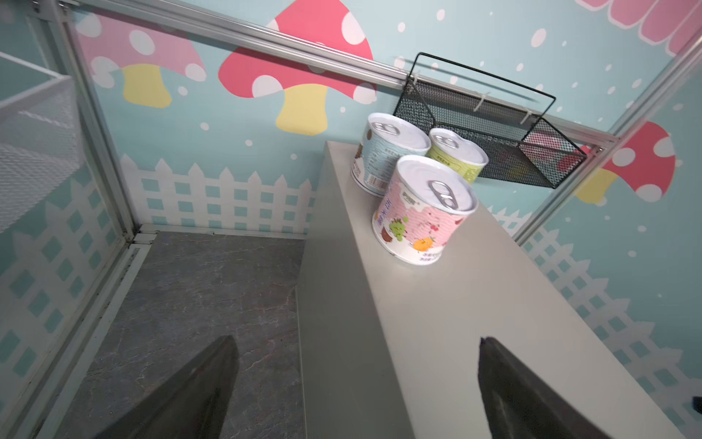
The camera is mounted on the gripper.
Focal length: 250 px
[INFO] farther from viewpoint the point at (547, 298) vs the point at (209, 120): The point at (209, 120)
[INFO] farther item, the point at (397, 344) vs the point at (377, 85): The point at (377, 85)
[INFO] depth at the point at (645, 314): 61.6 cm
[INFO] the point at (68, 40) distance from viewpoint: 35.9 cm
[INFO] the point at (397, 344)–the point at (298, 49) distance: 44.6 cm
